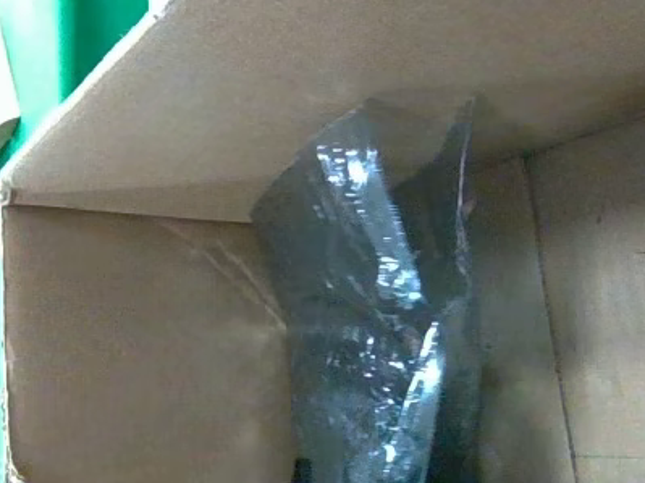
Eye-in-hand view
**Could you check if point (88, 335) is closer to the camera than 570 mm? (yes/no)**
yes

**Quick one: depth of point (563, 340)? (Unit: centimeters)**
22.9 cm

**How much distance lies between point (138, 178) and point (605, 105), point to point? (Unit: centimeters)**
15.8 cm

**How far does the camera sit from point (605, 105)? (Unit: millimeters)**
199 mm

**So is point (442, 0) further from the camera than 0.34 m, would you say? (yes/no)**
no

